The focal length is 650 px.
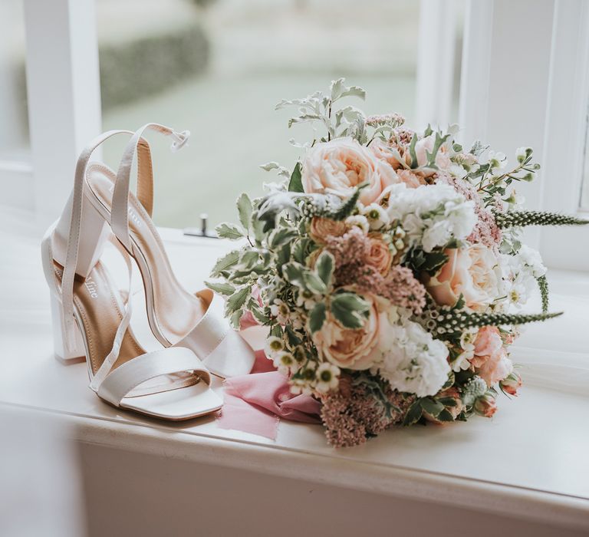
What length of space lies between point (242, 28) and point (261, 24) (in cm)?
12

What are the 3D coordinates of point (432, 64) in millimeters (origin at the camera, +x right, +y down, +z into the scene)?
(269, -398, 1266)

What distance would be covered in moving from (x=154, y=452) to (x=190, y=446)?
0.05 meters

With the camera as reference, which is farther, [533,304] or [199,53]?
[199,53]

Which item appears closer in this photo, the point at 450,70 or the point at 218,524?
the point at 218,524

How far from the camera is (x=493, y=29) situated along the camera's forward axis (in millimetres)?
1130

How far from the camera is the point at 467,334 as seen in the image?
2.62 ft

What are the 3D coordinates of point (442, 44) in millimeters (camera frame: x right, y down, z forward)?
(285, -431, 1247)

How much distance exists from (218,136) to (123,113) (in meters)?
0.36

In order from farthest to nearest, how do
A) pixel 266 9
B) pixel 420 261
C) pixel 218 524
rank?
pixel 266 9 > pixel 218 524 > pixel 420 261

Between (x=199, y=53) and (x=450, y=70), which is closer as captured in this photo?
(x=450, y=70)

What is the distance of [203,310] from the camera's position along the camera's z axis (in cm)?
111

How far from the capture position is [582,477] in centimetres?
77

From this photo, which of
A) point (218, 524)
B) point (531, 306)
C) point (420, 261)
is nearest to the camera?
point (420, 261)

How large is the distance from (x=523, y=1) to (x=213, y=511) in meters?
0.96

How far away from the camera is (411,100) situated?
2.55 meters

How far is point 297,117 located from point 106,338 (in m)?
0.45

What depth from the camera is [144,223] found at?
1.09 metres

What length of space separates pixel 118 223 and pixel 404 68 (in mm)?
1716

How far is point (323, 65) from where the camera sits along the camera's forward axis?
2516 mm

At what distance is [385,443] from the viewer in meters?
0.83

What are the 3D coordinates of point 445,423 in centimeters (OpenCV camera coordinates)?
(20, 21, 87)

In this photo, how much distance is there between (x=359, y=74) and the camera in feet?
7.80
